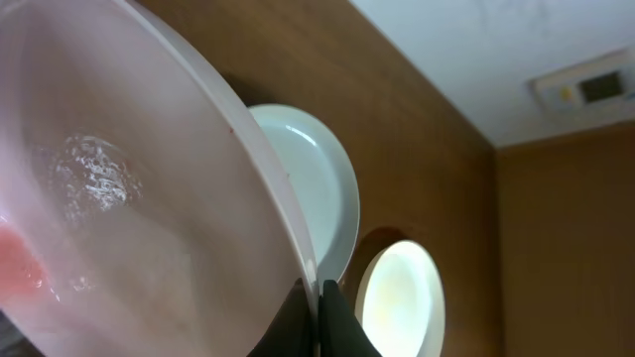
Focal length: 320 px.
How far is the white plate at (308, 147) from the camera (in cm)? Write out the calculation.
Real size ≈ 16.3 cm
Opposite edges: (288, 106), (349, 258)
Apparent size = √((349 − 288)² + (258 − 106)²) = 164 px
Depth = focal length × real size / apparent size = 320 × 16.3 / 164 = 31.8 cm
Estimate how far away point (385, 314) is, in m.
0.40
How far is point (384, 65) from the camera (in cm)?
50.2
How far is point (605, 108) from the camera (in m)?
0.59
